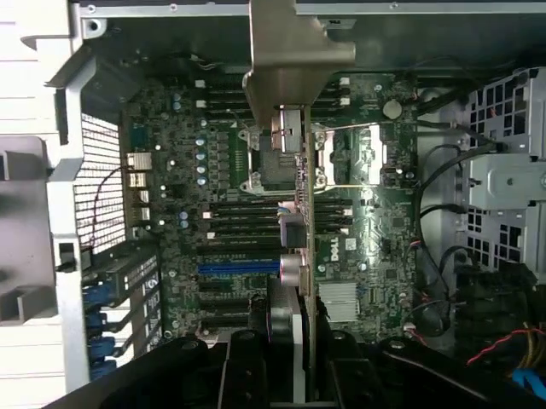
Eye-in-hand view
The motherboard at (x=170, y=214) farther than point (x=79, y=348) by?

Around 5.6 inches deeper.

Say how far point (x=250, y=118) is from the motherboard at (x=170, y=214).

Just about 5.3 inches.

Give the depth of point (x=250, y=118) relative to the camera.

Maybe 14.0 inches.

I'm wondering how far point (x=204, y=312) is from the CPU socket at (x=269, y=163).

Around 7.1 inches.

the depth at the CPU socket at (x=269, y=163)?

Around 14.1 inches.

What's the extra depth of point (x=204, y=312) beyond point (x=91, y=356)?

About 5.0 inches.

